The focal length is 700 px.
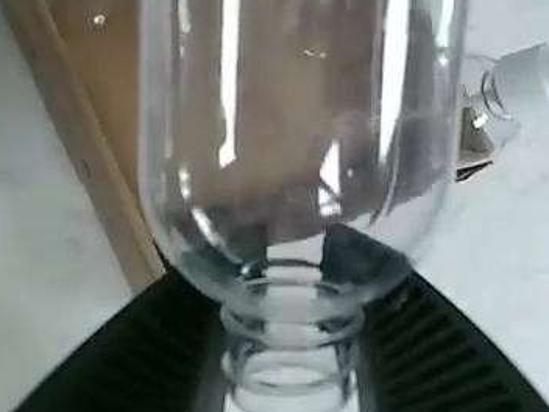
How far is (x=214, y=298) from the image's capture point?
115mm

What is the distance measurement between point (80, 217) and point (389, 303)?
187mm

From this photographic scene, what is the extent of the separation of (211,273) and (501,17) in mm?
285

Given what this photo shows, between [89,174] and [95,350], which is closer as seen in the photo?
[95,350]

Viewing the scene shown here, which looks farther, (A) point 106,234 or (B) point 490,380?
(A) point 106,234

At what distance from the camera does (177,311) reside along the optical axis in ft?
0.366

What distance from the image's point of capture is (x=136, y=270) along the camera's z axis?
0.259m

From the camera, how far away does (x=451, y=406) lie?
0.091 metres

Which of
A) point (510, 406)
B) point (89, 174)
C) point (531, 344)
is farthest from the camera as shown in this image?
point (531, 344)

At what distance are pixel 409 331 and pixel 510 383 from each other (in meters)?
0.019

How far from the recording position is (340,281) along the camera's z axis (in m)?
0.111

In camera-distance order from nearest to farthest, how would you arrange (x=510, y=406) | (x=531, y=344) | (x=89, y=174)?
(x=510, y=406) < (x=89, y=174) < (x=531, y=344)

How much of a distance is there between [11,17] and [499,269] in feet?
0.778

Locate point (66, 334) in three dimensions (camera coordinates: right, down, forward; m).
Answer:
(-0.076, 0.047, 0.272)

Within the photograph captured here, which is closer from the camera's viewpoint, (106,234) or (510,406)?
(510,406)

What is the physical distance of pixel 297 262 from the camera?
0.366ft

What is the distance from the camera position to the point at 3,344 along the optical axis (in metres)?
0.265

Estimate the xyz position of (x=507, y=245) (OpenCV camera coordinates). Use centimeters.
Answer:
(11.4, 2.0, 33.6)

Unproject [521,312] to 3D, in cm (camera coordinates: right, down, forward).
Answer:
(11.9, 5.2, 33.4)

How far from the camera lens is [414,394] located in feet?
0.309

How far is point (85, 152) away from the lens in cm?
25.7

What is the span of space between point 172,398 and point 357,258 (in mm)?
35
